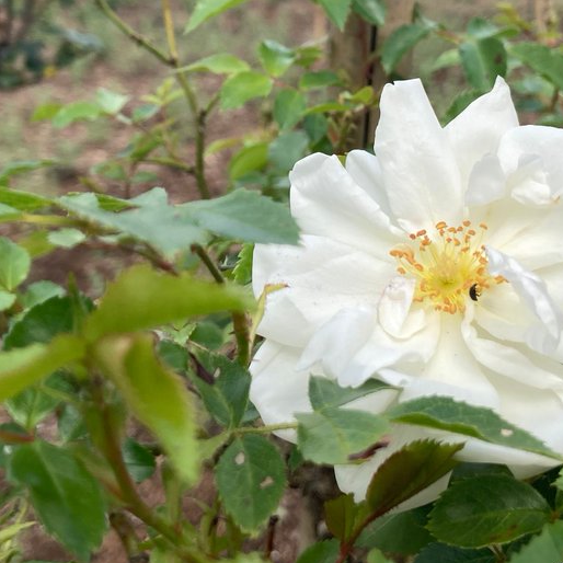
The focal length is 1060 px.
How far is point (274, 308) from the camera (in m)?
0.219
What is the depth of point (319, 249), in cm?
23.1
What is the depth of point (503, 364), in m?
0.219
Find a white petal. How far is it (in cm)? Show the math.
Location: (415, 158)
Opposite edges: (399, 82), (431, 221)
Apparent size = sqrt((431 - 399)**2 + (221 - 82)**2) = 143 px
Real size ~ 3.2 cm
Distance = focal length * real size / apparent size = 1060 * 3.2 / 143 = 23.7 cm
